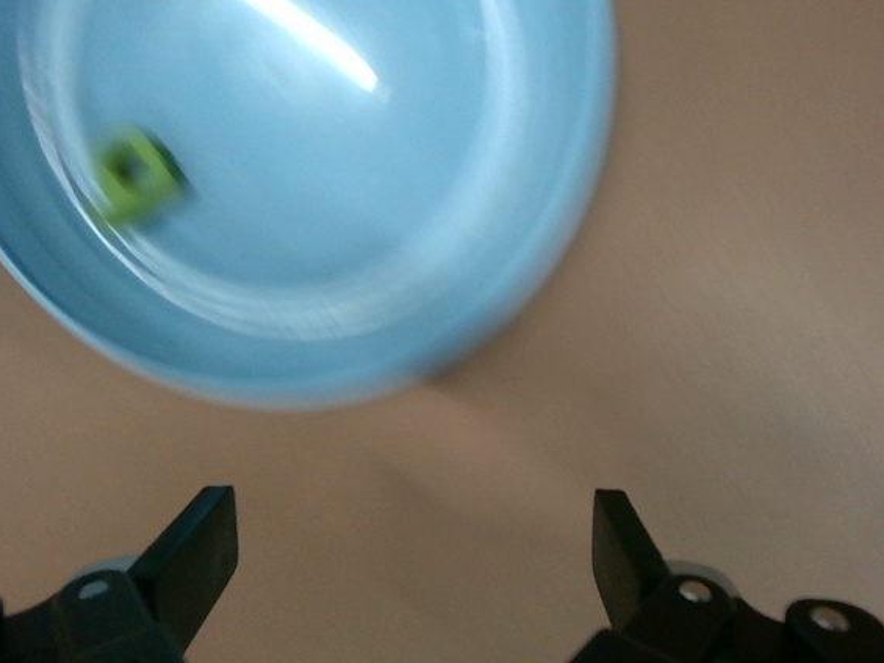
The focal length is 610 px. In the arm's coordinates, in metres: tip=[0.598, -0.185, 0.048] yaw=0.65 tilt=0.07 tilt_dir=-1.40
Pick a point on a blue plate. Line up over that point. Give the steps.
Blue plate: at (376, 91)
Spot straight below the gripper: (428, 446)
Error right in the image ≈ -0.011 m
Error up in the image ≈ 0.120 m
Image right, in the arm's axes = (cos(yaw), sin(yaw)) = (cos(0.65), sin(0.65)) = (0.796, 0.605)
Image up, in the arm's axes = (-sin(yaw), cos(yaw)) = (-0.605, 0.796)
Move = error right × image right + error up × image up = -0.011 × (0.796, 0.605) + 0.120 × (-0.605, 0.796) = (-0.081, 0.089) m
Target = tip + move = (0.598, -0.185) + (-0.081, 0.089) = (0.517, -0.096) m
Length of the move = √((-0.081)² + 0.089²) = 0.120 m
Lined up before moving (within 0.02 m)? 0.120 ≥ 0.02, so no
